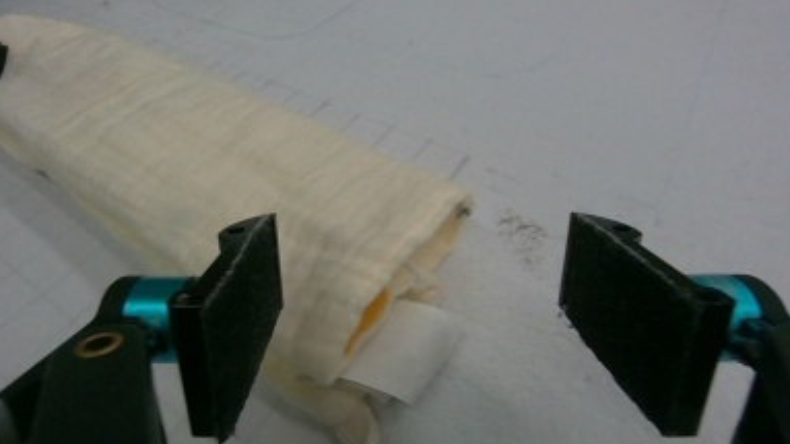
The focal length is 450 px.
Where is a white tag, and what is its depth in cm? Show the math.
Position in the image: (407, 352)
Endpoints: (374, 395), (438, 309)
Size in pixels = √((438 - 374)² + (395 - 309)²) = 107 px
Actual size ≈ 3.4 cm
Distance = focal length · actual size / size in pixels = 450 · 3.4 / 107 = 14.3 cm
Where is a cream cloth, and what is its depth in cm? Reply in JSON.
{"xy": [180, 157], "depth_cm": 18.0}
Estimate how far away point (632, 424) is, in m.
0.12
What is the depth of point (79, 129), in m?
0.20
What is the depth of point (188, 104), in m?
0.20
